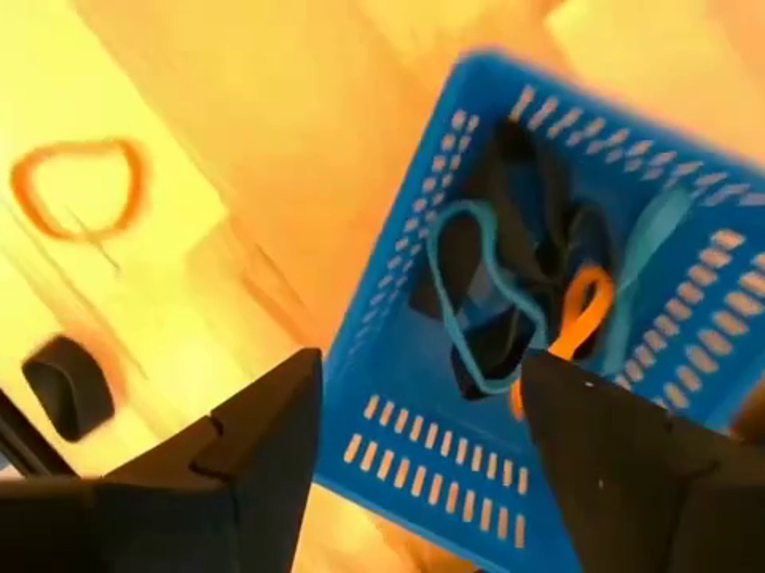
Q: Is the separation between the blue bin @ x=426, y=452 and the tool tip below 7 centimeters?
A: no
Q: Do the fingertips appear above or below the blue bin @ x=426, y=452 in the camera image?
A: above
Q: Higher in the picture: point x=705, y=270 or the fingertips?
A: point x=705, y=270
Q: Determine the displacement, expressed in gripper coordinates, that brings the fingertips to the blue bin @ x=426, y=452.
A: right 0.8 centimeters, then down 8.4 centimeters, then forward 8.0 centimeters
